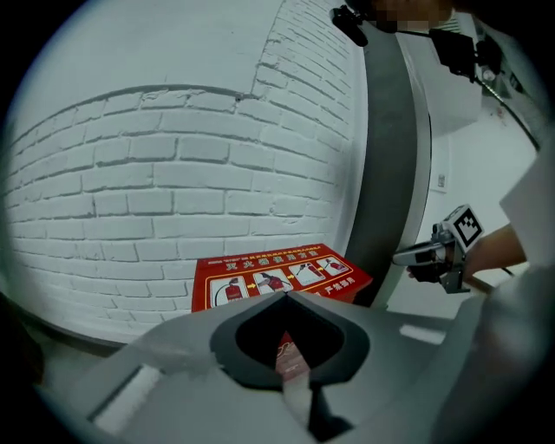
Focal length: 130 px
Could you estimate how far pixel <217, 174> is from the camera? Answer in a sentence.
The estimated depth of pixel <217, 174> from the camera is 11 in.
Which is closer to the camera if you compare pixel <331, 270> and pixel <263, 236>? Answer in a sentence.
Of pixel <331, 270> and pixel <263, 236>, the shallower in depth is pixel <331, 270>.
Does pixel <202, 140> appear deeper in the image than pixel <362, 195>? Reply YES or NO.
NO
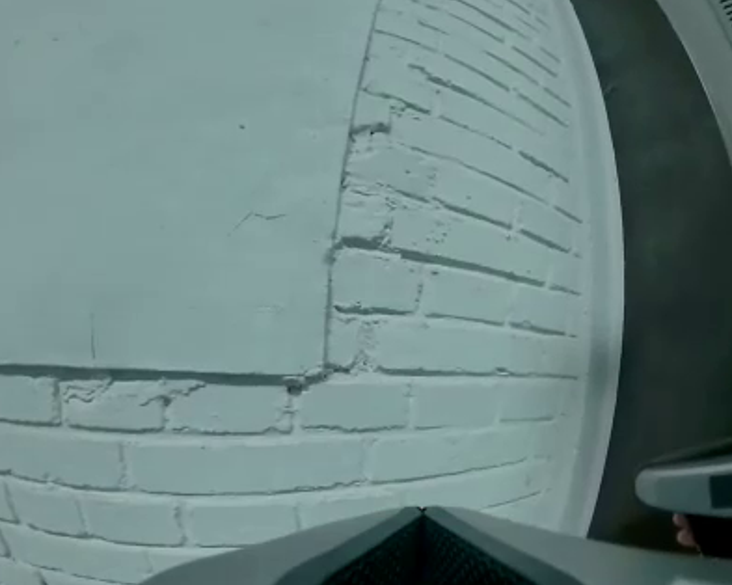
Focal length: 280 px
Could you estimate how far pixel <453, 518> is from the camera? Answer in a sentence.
The estimated depth of pixel <453, 518> from the camera is 3 in.
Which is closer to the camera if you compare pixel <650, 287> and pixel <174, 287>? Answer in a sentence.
Of pixel <650, 287> and pixel <174, 287>, the shallower in depth is pixel <174, 287>.
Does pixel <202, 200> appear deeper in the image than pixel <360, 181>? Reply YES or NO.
NO
